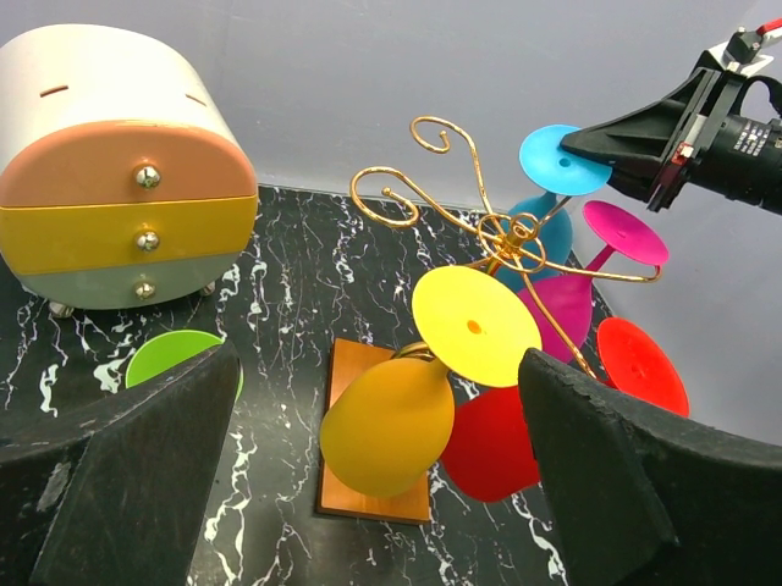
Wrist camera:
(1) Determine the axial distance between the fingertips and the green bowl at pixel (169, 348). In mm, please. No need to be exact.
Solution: 131 mm
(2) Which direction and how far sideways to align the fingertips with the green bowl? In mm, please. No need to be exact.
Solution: Left 170 mm
